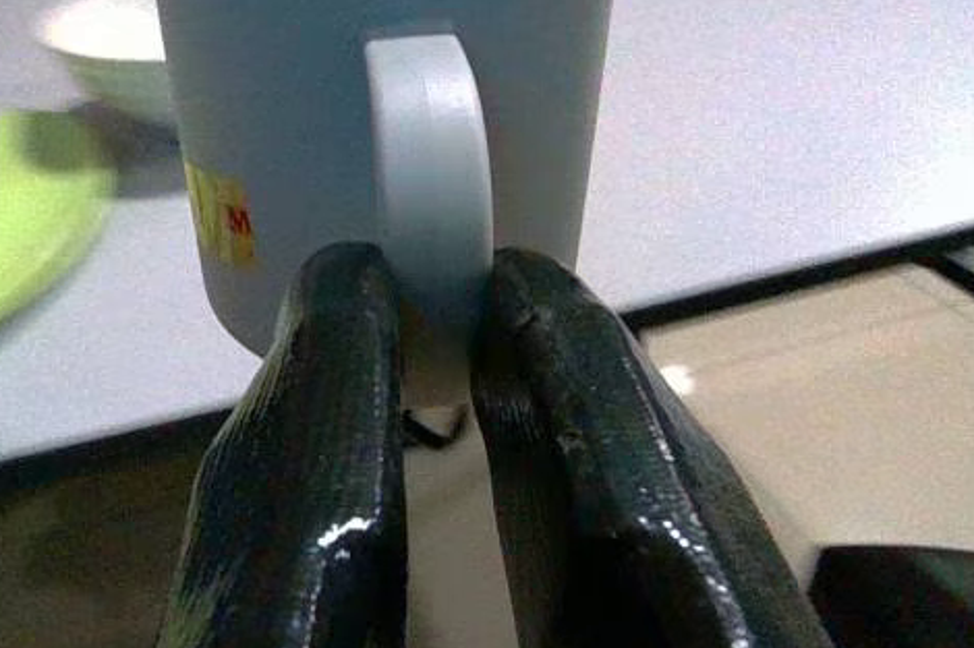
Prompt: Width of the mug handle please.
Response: 12 mm.

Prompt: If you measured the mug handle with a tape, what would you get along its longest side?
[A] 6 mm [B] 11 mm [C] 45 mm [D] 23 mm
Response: C

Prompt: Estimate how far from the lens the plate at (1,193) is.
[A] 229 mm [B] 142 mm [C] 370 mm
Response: C

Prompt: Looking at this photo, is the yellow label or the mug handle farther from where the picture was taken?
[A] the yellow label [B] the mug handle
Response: A

